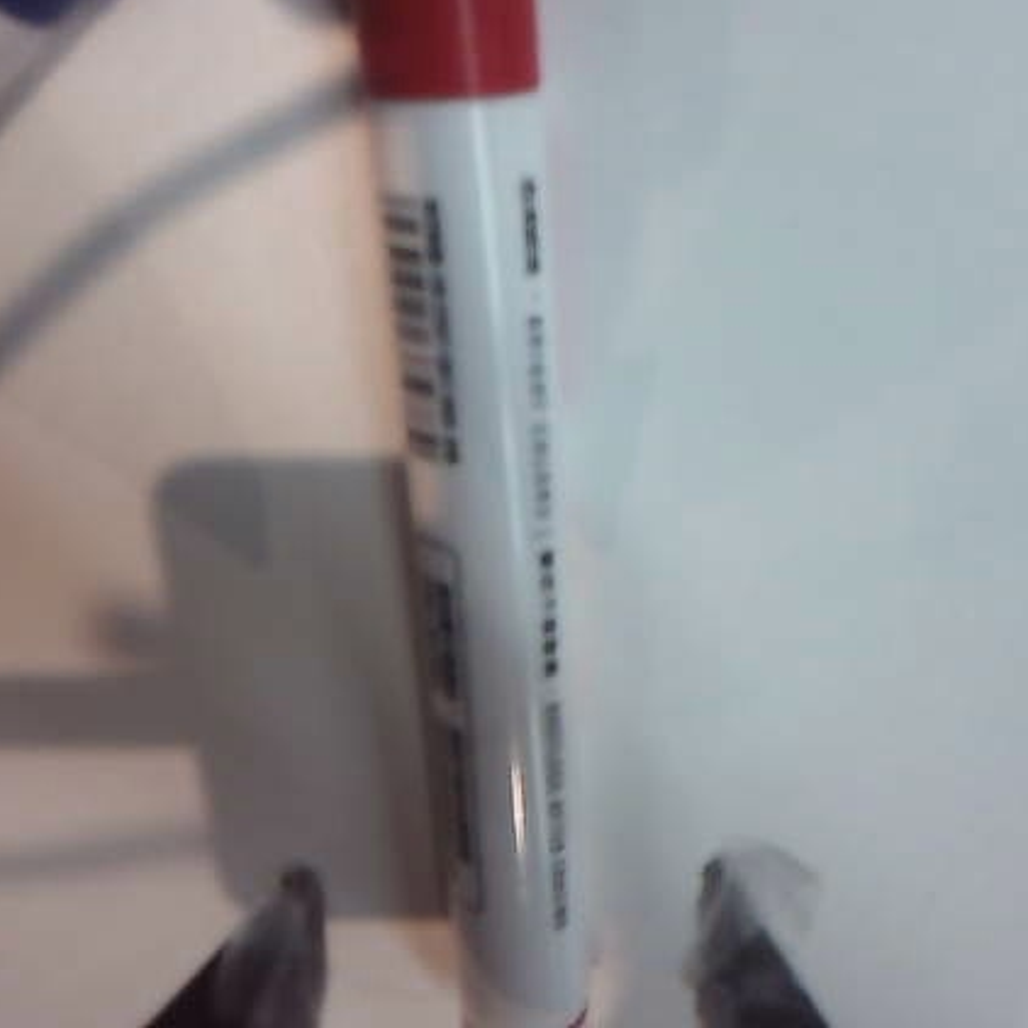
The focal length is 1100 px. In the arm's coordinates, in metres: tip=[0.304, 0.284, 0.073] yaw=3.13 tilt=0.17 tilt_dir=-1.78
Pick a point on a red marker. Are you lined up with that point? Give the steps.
Red marker: pixel (485, 471)
Going straight down, the gripper lands at: (531, 700)
Error right in the image ≈ -0.003 m
Error up in the image ≈ 0.026 m
Image right, in the arm's axes = (cos(yaw), sin(yaw)) = (cos(3.13), sin(3.13)) = (-1.000, 0.012)
Image up, in the arm's axes = (-sin(yaw), cos(yaw)) = (-0.012, -1.000)
Move = error right × image right + error up × image up = -0.003 × (-1.000, 0.012) + 0.026 × (-0.012, -1.000) = (0.003, -0.026) m
Goal = tip + move = (0.304, 0.284) + (0.003, -0.026) = (0.307, 0.258) m
Length of the move = √(0.003² + (-0.026)²) = 0.026 m
Lined up (within 0.02 m)? 0.026 ≥ 0.02, so no
